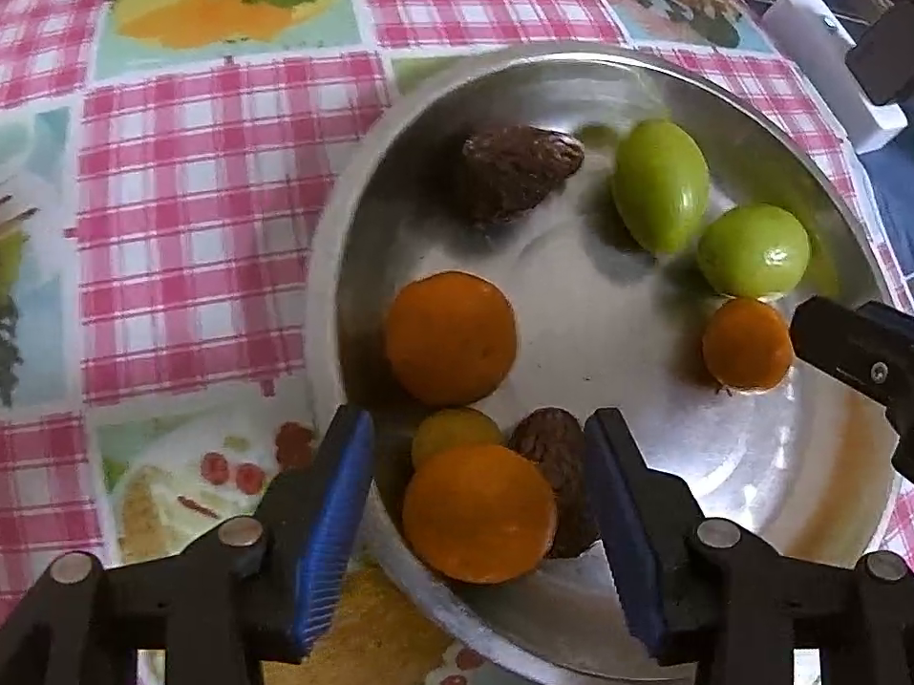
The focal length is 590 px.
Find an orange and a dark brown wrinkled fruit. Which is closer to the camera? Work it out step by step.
Orange: pixel (480, 513), depth: about 12.6 cm
Dark brown wrinkled fruit: pixel (512, 168), depth: about 19.6 cm
Depths: 12.6 < 19.6
Closer: orange
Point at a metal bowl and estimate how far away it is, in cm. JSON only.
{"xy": [794, 461], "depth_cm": 20.5}
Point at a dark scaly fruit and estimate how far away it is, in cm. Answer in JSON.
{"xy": [549, 436], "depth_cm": 16.7}
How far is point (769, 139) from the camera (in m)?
0.236
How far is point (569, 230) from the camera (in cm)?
22.6
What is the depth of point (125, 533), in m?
0.142
